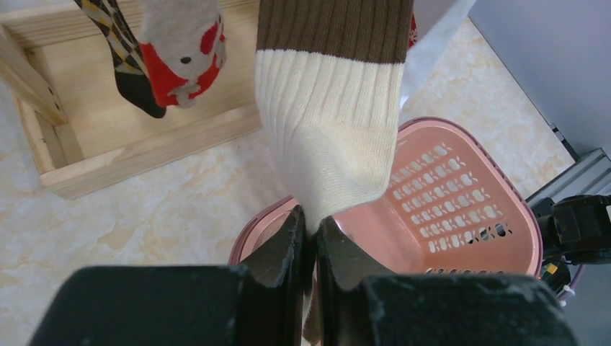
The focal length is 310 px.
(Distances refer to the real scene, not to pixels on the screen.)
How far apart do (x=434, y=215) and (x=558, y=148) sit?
0.40 m

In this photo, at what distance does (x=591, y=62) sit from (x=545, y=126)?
0.14 m

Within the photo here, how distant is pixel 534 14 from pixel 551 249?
487 mm

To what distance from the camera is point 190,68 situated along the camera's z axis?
20.6 cm

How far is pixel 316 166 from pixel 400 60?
0.05 metres

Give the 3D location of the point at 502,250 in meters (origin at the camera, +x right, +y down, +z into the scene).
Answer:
(0.215, 0.087, 0.345)

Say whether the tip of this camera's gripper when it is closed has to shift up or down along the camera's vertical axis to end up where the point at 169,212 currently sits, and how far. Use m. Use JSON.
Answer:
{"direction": "down", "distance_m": 0.031}

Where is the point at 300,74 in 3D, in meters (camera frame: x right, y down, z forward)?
(-0.004, -0.037, 0.116)

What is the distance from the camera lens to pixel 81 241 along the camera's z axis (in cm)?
36.3

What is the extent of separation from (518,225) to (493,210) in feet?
0.09

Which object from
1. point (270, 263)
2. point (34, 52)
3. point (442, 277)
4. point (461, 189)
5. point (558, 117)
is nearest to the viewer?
point (442, 277)

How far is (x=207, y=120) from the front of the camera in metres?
0.39

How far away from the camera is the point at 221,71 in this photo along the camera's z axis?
47.8 centimetres

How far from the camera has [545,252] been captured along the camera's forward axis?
461 mm

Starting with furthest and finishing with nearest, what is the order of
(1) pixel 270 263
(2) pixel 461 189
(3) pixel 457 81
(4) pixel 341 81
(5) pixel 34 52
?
(3) pixel 457 81
(5) pixel 34 52
(2) pixel 461 189
(4) pixel 341 81
(1) pixel 270 263

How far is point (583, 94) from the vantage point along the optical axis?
2.049 ft

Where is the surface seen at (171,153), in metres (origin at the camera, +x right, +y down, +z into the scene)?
(-0.179, -0.026, 0.399)

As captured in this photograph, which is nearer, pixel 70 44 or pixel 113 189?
pixel 113 189

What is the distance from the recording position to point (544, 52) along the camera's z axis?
2.130ft

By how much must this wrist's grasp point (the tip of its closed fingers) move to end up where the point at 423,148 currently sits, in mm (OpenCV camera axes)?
(134, -48, 220)

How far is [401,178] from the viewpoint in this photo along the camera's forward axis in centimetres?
43.2

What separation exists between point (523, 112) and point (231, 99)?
1.898 ft

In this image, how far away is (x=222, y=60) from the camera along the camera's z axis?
23.5 cm

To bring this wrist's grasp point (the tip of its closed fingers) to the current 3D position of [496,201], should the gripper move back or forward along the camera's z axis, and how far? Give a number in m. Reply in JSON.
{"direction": "forward", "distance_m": 0.190}

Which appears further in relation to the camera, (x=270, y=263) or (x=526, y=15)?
(x=526, y=15)

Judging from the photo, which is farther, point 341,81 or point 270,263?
point 341,81

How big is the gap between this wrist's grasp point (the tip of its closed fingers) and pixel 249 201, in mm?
294
